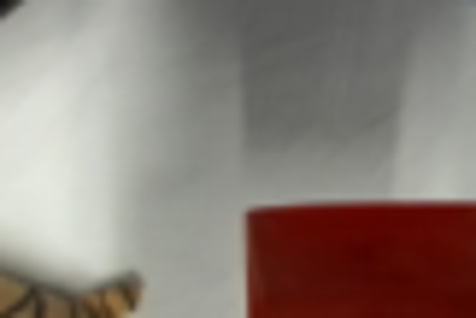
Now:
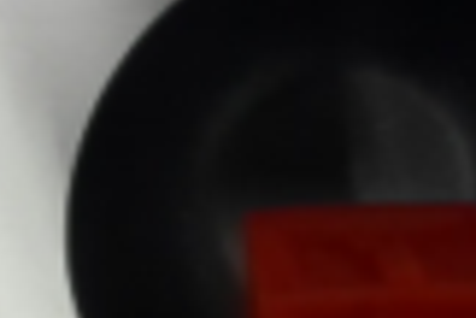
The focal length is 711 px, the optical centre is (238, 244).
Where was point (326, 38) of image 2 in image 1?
out of view
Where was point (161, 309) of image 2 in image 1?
out of view
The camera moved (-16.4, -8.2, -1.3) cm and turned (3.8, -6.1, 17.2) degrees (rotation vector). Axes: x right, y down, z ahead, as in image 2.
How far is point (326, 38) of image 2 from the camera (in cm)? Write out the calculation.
Match in image 1: out of view, so can't triangulate
Depth ≈ 24.4 cm
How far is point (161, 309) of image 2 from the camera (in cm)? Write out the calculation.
Match in image 1: out of view, so can't triangulate
Depth ≈ 24.0 cm
